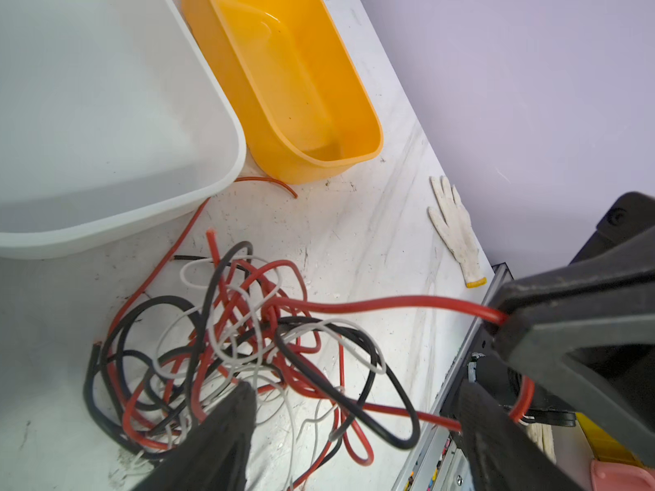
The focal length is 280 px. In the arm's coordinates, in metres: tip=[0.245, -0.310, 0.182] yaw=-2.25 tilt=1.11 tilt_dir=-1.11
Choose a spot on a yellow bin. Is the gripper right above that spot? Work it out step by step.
Yellow bin: at (272, 46)
Going straight down, the gripper lands at: (216, 400)
Gap right in the image ≈ -0.024 m, after correcting for the viewing angle (in raw pixels, the point is right of the landing spot)
Gap up in the image ≈ 0.372 m
Image right, in the arm's axes = (cos(yaw), sin(yaw)) = (cos(-2.25), sin(-2.25)) = (-0.628, -0.778)
Image up, in the arm's axes = (-sin(yaw), cos(yaw)) = (0.778, -0.628)
Move = gap right × image right + gap up × image up = -0.024 × (-0.628, -0.778) + 0.372 × (0.778, -0.628) = (0.304, -0.215) m
Goal = tip + move = (0.245, -0.310) + (0.304, -0.215) = (0.549, -0.525) m
Distance to move = √(0.304² + (-0.215)²) = 0.372 m
Lined up (within 0.02 m)? 0.372 ≥ 0.02, so no
